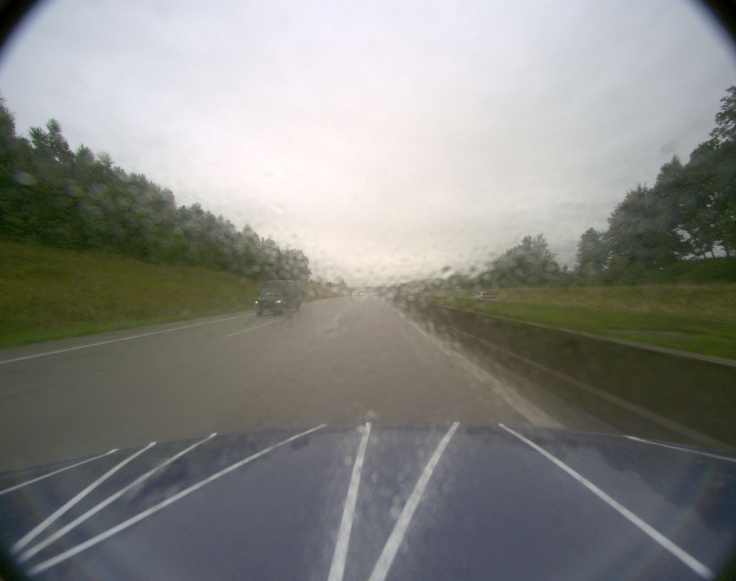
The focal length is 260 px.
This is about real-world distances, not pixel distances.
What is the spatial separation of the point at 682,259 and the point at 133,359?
67.4m

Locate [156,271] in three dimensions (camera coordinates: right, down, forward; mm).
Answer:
(-23000, -2367, 27936)

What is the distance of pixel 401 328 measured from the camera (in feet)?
36.4

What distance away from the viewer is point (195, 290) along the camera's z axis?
27.0 meters

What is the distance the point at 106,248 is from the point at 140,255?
14.6ft

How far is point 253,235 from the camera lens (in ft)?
262

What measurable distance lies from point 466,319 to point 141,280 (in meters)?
27.5

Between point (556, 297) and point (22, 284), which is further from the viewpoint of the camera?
point (556, 297)

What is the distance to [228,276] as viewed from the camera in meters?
43.0

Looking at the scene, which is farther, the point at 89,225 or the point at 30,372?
the point at 89,225

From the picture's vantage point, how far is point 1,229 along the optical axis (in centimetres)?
1879

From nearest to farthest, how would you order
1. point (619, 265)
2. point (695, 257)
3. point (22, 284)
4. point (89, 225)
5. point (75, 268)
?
point (22, 284)
point (75, 268)
point (89, 225)
point (695, 257)
point (619, 265)

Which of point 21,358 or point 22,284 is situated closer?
point 21,358

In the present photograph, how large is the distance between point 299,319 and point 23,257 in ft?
64.0

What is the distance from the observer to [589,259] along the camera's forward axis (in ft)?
171

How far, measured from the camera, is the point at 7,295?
43.0 ft

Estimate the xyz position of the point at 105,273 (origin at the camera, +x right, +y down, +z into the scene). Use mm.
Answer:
(-21904, -1645, 21475)

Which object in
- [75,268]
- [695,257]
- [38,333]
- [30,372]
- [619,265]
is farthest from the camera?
[619,265]

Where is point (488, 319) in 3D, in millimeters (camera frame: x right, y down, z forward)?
(2955, 654, 6406)

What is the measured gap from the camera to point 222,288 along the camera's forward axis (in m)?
32.8

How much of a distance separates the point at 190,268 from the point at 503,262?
75.4m

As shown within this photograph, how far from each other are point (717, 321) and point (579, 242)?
49362mm

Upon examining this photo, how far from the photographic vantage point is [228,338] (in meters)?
9.75
